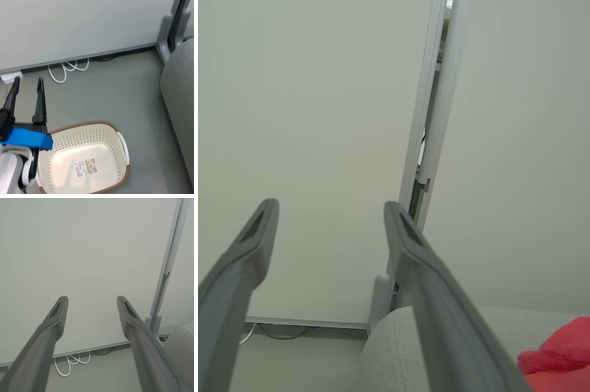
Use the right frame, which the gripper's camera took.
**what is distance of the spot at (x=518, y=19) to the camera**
58.2 centimetres

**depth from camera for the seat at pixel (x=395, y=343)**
38.1 centimetres

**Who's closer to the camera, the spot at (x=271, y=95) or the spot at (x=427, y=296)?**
The spot at (x=427, y=296)

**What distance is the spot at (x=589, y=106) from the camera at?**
67.3 centimetres

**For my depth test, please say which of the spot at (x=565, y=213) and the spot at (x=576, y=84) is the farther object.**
The spot at (x=565, y=213)

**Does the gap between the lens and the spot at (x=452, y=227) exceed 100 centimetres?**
No

